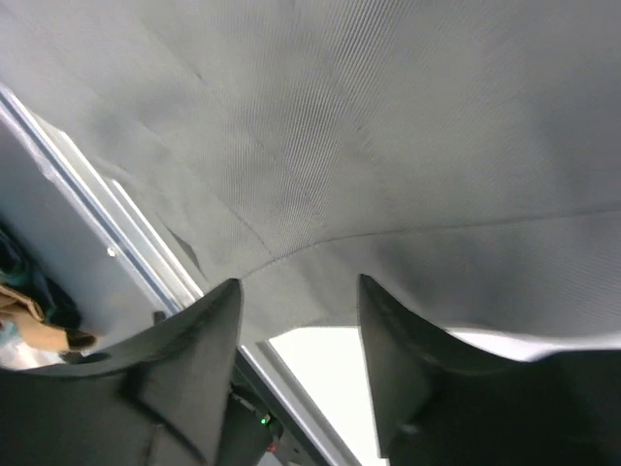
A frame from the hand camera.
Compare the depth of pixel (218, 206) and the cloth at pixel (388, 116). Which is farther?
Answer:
Pixel (218, 206).
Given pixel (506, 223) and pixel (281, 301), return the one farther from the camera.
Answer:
Pixel (281, 301).
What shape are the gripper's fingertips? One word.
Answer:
Pointed
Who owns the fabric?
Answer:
Can't tell from the photo.
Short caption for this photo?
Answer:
Black gripper over grey fabric
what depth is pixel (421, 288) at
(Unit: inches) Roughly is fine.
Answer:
About 6 in.
